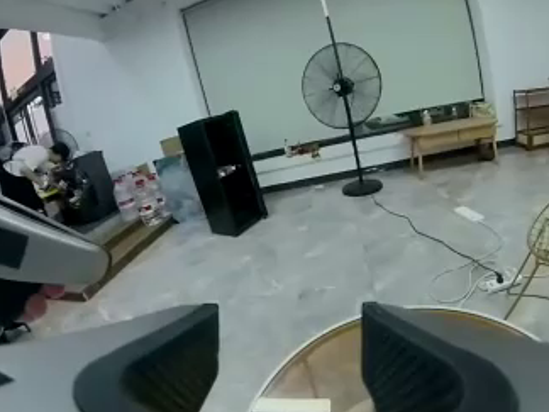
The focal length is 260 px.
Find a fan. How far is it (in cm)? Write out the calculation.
Position in the image: (343, 87)
Opposite edges: (302, 85), (380, 84)
Apparent size = sqrt((380 - 302)^2 + (85 - 84)^2) = 78 px
Actual size ≈ 72.4 cm
Depth = focal length * actual size / apparent size = 260 * 72.4 / 78 = 241.3 cm
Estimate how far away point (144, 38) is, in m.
2.85
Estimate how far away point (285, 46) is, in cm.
285.5
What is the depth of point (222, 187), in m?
2.09
